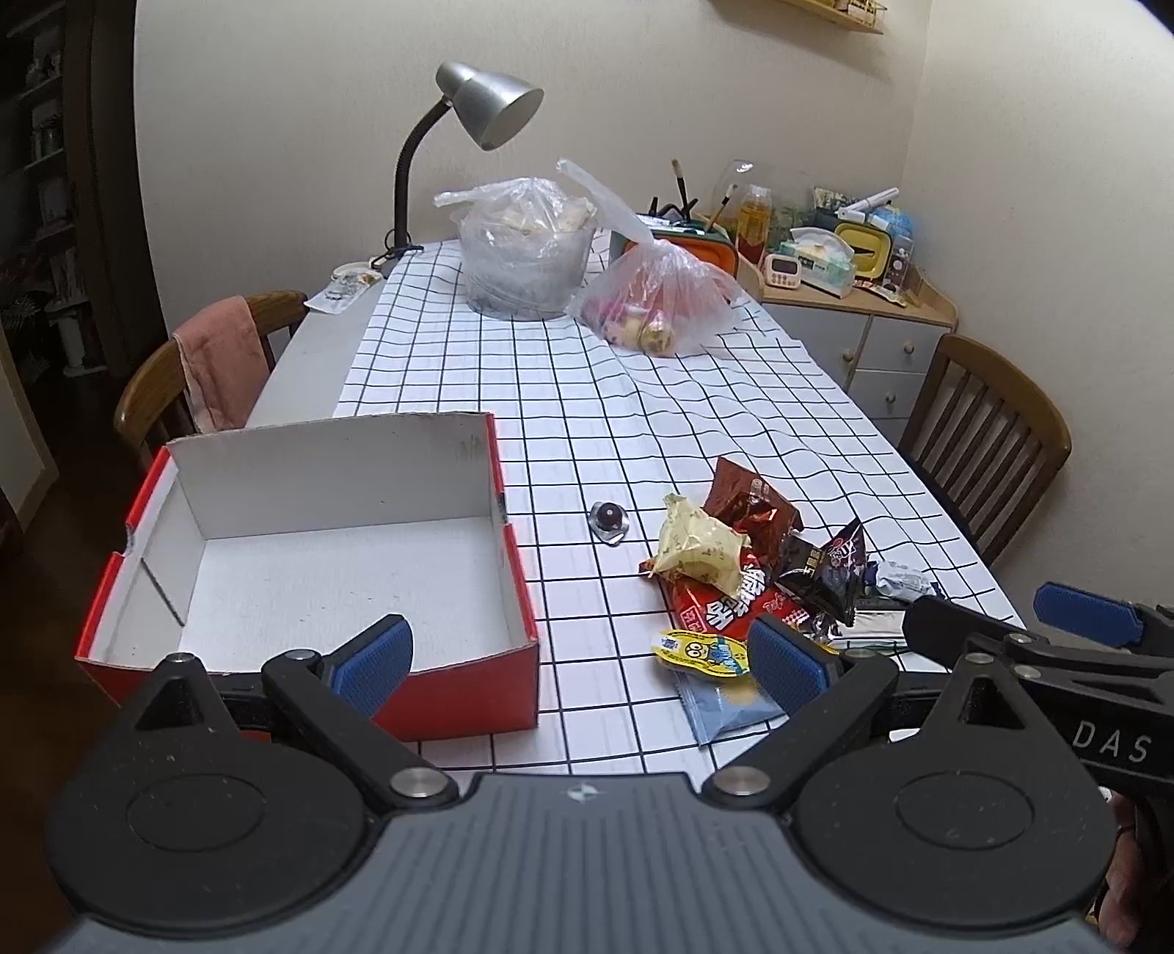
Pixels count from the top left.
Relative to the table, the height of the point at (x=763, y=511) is 4.6 centimetres.
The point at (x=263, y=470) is 7.2 centimetres above the table.
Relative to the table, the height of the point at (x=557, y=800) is 27.2 centimetres.
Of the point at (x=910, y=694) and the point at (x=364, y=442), the point at (x=364, y=442) is lower.
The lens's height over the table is 33.7 centimetres.
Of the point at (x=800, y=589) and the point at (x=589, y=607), the point at (x=800, y=589) is higher.
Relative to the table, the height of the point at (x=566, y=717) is 0.0 centimetres.
